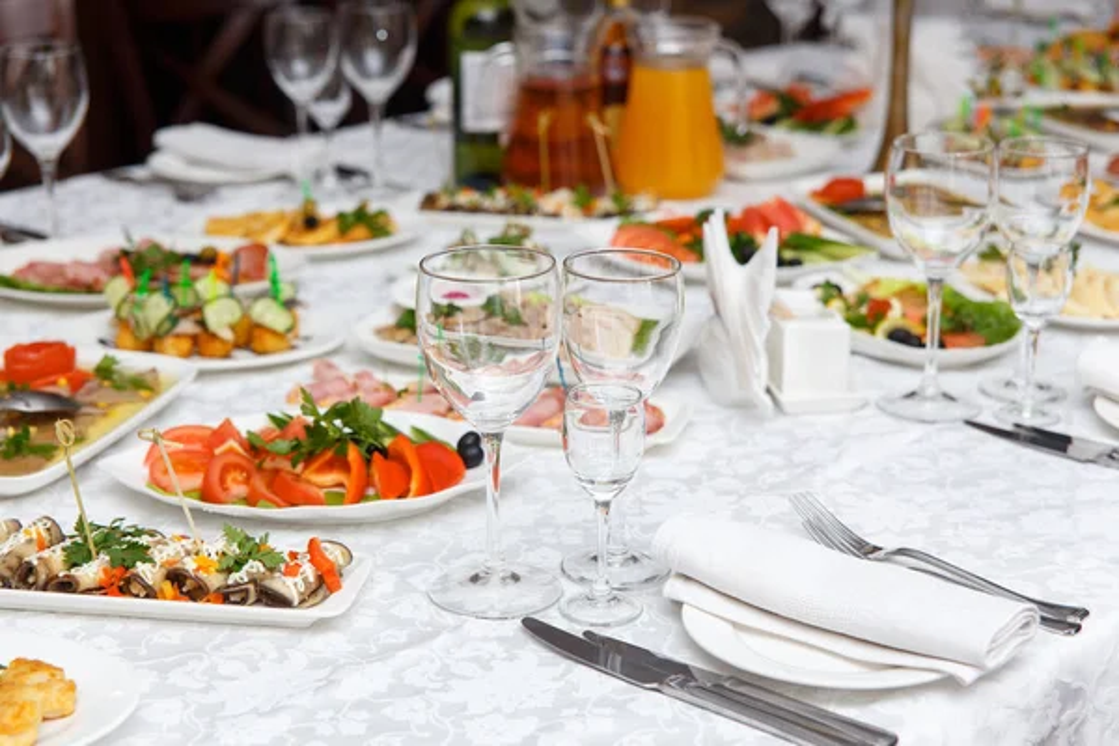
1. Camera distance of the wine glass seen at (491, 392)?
Around 1.2 meters
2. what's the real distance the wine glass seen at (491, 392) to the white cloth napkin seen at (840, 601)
Around 0.2 meters
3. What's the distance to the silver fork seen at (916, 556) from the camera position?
Around 1.3 meters
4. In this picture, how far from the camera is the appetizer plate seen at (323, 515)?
Around 1.3 meters
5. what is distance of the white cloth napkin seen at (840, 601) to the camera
Around 1.2 meters
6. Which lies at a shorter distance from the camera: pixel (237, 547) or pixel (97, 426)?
Pixel (237, 547)
